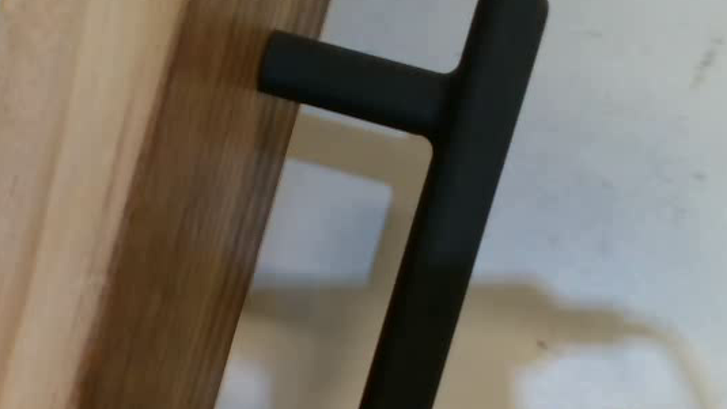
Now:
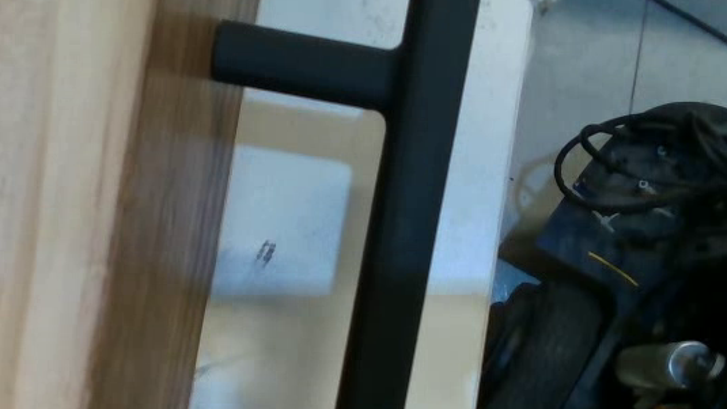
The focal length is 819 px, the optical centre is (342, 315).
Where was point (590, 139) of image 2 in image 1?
out of view
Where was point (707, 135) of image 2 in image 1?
out of view
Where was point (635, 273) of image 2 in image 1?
out of view
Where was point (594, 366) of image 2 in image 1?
out of view
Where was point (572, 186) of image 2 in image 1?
out of view
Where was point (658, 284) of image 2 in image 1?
out of view
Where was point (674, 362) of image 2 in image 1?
out of view
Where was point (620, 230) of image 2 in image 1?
out of view
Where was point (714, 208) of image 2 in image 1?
out of view
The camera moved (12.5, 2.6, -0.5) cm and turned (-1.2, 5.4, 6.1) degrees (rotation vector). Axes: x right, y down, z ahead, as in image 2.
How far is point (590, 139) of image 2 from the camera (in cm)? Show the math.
In image 1: out of view, so can't triangulate
Depth: about 71.5 cm
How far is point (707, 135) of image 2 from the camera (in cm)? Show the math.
In image 1: out of view, so can't triangulate
Depth: about 66.8 cm
